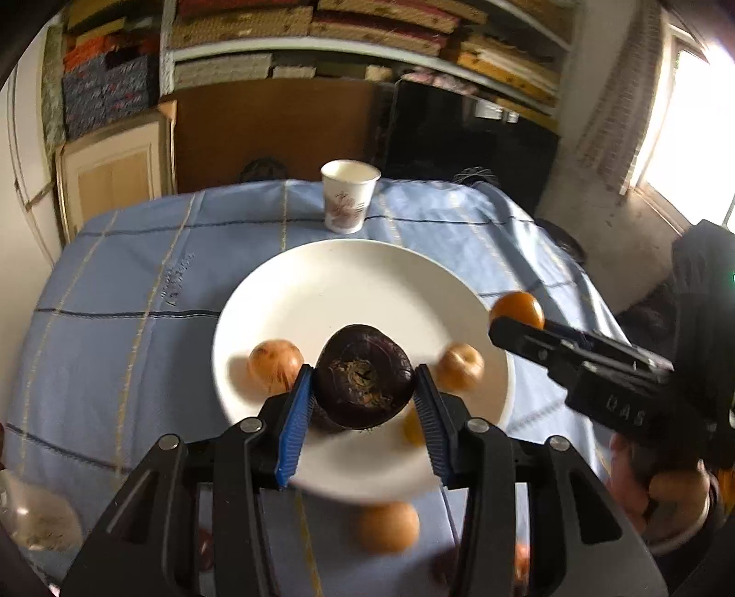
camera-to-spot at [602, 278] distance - 42.4 in
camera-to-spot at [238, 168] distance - 38.5 in
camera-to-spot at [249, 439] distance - 2.8 in
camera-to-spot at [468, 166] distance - 44.2 in
